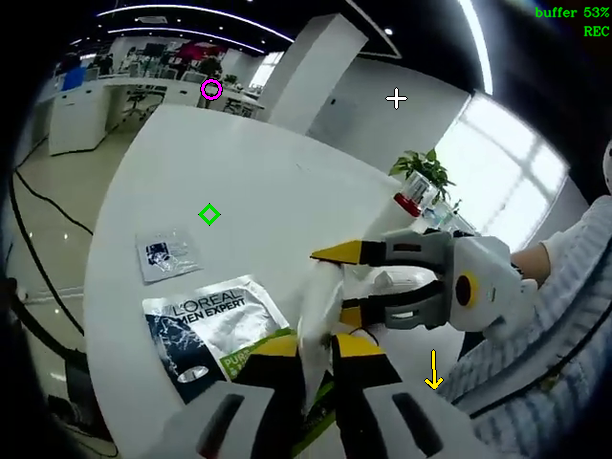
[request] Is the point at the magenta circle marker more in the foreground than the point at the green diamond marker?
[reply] no
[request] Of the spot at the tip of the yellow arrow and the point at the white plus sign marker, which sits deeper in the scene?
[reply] The farther one is the point at the white plus sign marker.
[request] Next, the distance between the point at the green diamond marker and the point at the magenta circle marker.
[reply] roughly 233.2 centimeters
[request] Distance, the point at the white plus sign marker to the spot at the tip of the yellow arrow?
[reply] I'd say 322.2 centimeters.
